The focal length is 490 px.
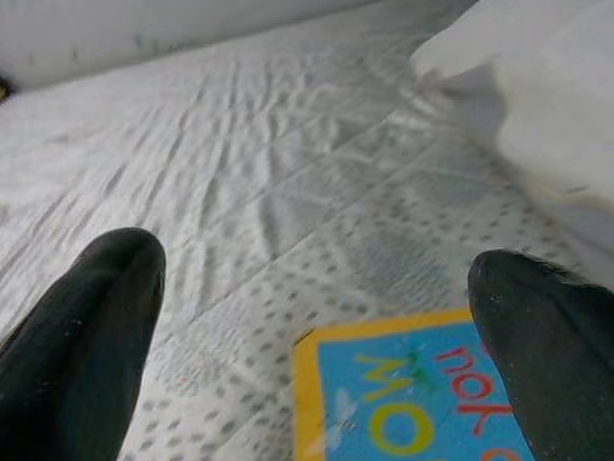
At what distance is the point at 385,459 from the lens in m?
0.246

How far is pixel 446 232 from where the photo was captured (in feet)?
1.330

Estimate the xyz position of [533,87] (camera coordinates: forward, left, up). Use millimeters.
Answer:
(361, -164, 103)

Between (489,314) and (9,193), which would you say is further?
(9,193)

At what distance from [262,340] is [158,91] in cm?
82.3

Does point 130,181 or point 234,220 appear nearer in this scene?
point 234,220

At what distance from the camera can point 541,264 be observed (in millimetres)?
86

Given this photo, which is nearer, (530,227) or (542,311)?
(542,311)

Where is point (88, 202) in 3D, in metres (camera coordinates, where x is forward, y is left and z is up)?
(0.604, 0.273, 0.035)

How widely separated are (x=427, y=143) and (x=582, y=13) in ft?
0.710

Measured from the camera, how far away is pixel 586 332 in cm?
6.8

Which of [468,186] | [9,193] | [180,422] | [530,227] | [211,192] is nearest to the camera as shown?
[180,422]

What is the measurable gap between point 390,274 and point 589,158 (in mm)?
149

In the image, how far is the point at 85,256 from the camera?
85mm

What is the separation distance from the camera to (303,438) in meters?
0.264

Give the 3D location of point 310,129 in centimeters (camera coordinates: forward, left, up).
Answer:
(65.3, -0.4, 13.3)

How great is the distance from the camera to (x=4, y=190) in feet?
2.350

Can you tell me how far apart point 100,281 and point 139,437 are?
0.249 meters

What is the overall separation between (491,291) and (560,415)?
27 millimetres

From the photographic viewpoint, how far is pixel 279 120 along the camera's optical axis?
711mm

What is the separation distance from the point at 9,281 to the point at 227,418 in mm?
319

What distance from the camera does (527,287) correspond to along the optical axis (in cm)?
8.3

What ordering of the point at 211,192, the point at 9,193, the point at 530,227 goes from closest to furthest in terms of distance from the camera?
the point at 530,227 → the point at 211,192 → the point at 9,193
